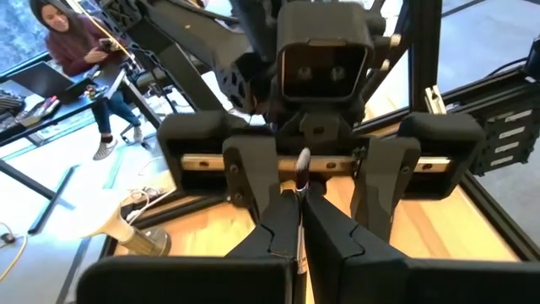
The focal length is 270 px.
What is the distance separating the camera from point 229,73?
0.864 ft

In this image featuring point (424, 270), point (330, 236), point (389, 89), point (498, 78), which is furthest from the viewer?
point (389, 89)

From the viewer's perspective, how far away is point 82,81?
69.73 inches

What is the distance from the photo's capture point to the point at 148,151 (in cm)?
253.4

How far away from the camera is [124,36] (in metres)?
0.369

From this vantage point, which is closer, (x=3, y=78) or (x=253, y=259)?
(x=253, y=259)

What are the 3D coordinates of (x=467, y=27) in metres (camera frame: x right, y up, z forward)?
(1.532, 1.001, 2.126)

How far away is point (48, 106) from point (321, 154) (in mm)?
2144

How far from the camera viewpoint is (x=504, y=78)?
20.91 inches

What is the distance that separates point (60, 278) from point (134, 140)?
133.8cm

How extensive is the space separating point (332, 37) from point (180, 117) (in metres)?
0.096

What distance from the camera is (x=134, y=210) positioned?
2.199ft

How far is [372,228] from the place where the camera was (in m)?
0.128

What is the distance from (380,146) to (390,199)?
29 mm

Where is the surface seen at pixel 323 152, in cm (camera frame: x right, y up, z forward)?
(3.3, 0.1, 17.4)

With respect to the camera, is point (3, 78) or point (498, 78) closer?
point (498, 78)

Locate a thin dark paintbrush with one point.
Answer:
[301,172]

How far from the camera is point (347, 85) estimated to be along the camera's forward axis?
0.158 m
